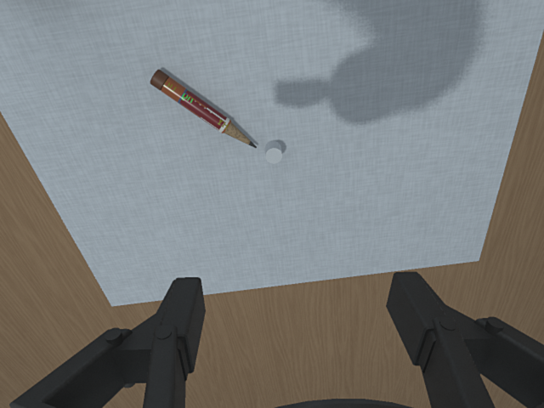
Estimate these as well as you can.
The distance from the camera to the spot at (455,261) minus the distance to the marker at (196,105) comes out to 149 mm.
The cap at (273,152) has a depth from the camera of 345 mm.
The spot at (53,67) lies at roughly 313 mm from the camera.
